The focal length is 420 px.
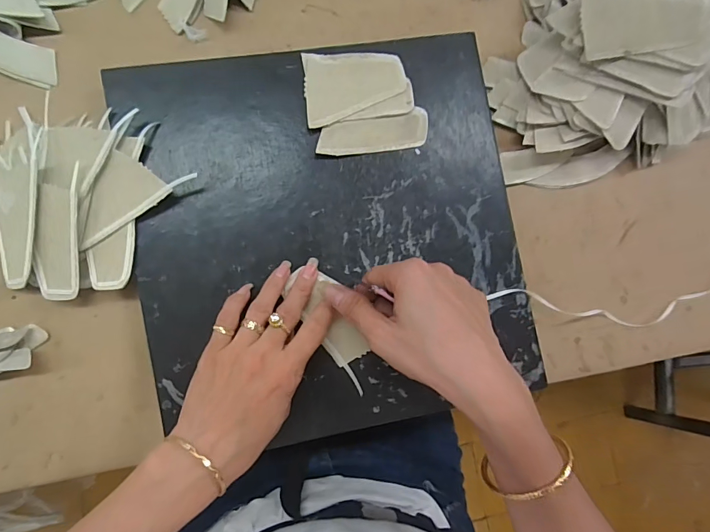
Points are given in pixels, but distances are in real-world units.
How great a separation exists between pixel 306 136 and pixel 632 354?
349 millimetres

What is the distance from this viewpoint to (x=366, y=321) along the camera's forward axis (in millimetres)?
279

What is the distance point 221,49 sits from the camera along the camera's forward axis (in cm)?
33.6

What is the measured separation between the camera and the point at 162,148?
305 mm

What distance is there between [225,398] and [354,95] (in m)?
0.249

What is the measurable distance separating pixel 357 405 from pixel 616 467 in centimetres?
125.0

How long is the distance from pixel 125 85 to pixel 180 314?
0.181m

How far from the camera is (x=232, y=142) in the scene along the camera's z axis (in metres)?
0.318

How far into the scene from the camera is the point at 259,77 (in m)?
0.324

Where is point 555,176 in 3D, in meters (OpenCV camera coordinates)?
(0.177, -0.081, 0.399)

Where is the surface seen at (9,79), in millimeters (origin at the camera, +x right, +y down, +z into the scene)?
(-272, -147, 298)

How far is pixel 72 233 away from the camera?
28.4cm

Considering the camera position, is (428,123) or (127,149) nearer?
(127,149)

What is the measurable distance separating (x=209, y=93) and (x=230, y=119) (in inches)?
1.01

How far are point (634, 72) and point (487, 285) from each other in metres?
0.201

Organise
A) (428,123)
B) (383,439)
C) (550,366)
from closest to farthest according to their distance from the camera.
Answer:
(428,123)
(550,366)
(383,439)

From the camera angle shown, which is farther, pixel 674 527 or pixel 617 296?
pixel 674 527

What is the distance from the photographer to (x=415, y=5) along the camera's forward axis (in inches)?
14.98

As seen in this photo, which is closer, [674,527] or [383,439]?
[383,439]

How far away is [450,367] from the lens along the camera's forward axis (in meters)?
0.247

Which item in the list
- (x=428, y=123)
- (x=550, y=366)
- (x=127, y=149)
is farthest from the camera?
(x=550, y=366)

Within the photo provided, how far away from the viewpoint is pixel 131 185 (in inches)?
11.42

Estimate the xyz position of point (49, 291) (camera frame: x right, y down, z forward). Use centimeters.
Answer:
(-22.9, 1.9, 28.7)
